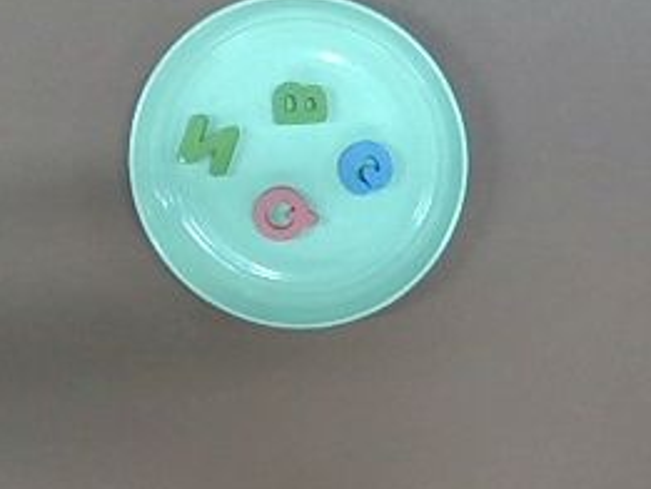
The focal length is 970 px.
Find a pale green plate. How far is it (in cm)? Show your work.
Position in the image: (412, 270)
Edges: (128, 160), (467, 160)
Size in pixels = 467 - 128 = 339 px
Real size ≈ 19.9 cm
Distance = focal length * real size / size in pixels = 970 * 19.9 / 339 = 56.9 cm
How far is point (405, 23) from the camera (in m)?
0.575
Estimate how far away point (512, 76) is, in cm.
57.8
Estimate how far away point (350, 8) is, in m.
0.552
